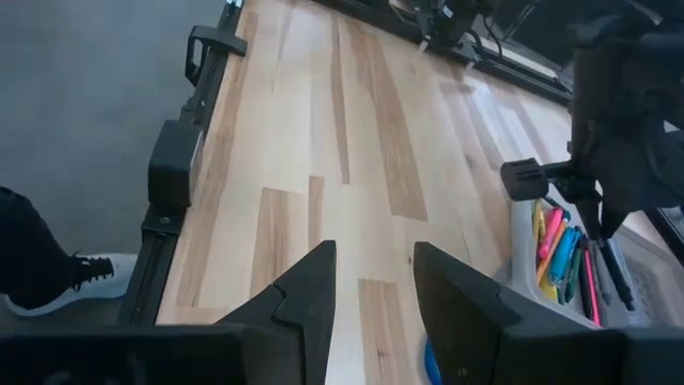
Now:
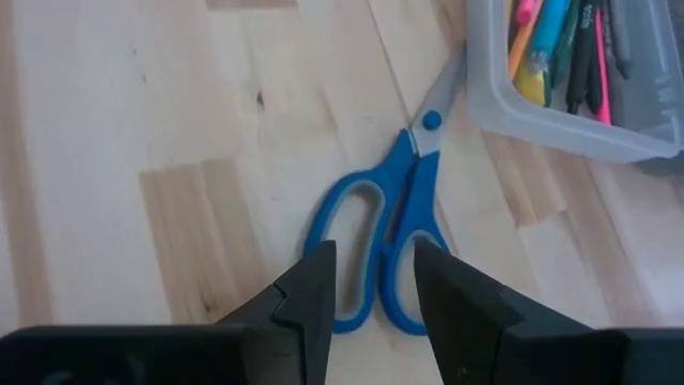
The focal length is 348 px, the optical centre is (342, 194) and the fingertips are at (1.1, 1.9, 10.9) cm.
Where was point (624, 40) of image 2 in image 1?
[604, 281]
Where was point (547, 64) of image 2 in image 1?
[559, 284]
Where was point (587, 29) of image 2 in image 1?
[584, 271]
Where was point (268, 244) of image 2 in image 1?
[405, 322]
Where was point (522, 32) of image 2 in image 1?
[543, 262]
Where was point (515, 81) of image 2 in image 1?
[540, 285]
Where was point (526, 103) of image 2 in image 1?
[545, 296]
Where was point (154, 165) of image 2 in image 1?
[364, 276]
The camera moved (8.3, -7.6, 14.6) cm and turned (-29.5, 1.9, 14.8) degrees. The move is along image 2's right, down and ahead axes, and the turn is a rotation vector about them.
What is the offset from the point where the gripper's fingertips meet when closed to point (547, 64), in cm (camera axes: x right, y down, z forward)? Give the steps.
Same point in image 1: (559, 284)
Lens distortion: small, but there's too little parallax to triangulate reliably
Depth: about 20.2 cm
Right of the camera = (x - centre x) * depth / focal length = (547 - 342) * 20.2 / 348 = 11.9 cm
Down from the camera = (y - centre y) * depth / focal length = (64 - 194) * 20.2 / 348 = -7.5 cm
Offset = (right, down, depth) - fingertips = (11.9, -7.5, 20.2) - (1.1, 1.9, 10.9) = (10.8, -9.4, 9.3) cm
Would the fingertips close on that exact spot? no
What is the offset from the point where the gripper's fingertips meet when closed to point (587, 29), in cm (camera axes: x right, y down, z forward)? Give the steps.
Same point in image 1: (584, 271)
Lens distortion: small, but there's too little parallax to triangulate reliably
Depth: about 23.5 cm
Right of the camera: about 16.7 cm
Down from the camera: about -11.3 cm
Offset = (right, down, depth) - fingertips = (16.7, -11.3, 23.5) - (1.1, 1.9, 10.9) = (15.6, -13.2, 12.6) cm
Would the fingertips close on that exact spot? no
